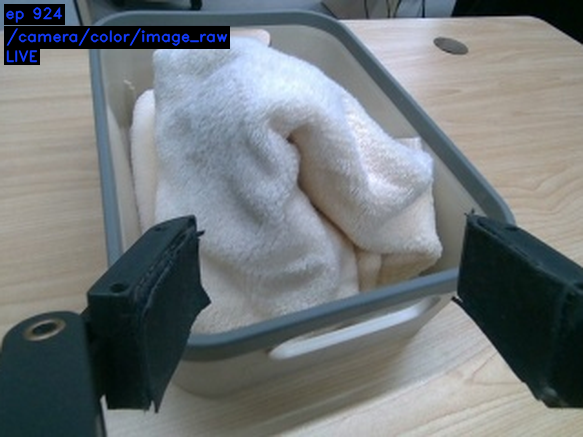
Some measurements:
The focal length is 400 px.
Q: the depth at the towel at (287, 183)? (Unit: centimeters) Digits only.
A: 16.4
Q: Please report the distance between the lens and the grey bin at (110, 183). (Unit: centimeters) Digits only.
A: 17.6
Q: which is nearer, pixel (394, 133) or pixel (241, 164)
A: pixel (241, 164)
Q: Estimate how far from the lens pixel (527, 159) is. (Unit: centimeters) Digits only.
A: 39.4
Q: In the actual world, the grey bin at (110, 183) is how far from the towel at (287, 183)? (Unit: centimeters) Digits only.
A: 8.0
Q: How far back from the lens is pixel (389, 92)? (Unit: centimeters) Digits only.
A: 27.9
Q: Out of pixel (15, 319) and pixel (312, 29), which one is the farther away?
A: pixel (312, 29)
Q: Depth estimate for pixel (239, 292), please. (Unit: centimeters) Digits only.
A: 19.4
